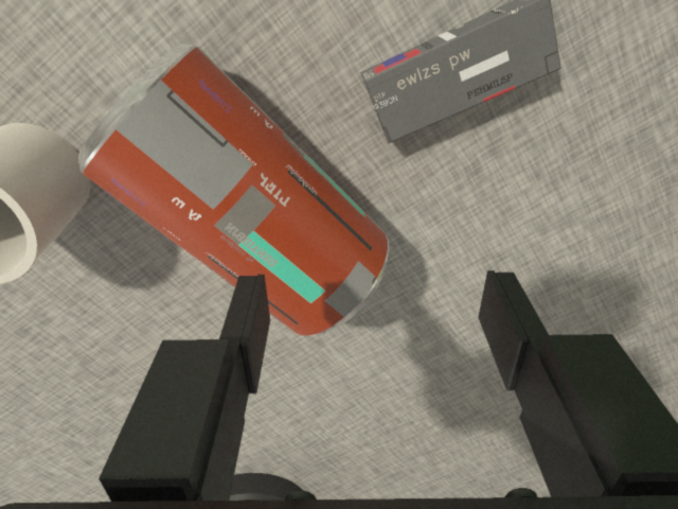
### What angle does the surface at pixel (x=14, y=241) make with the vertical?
2°

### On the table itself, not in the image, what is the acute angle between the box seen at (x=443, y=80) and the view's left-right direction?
24°

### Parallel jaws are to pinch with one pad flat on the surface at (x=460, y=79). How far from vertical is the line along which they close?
0°

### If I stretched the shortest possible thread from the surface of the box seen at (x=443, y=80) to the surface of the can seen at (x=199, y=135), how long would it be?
2.9 centimeters

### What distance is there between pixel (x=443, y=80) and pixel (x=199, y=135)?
10.4 centimeters

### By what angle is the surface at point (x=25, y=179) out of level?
88°

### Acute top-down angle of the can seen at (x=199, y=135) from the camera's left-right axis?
48°

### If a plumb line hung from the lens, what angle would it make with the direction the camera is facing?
32°

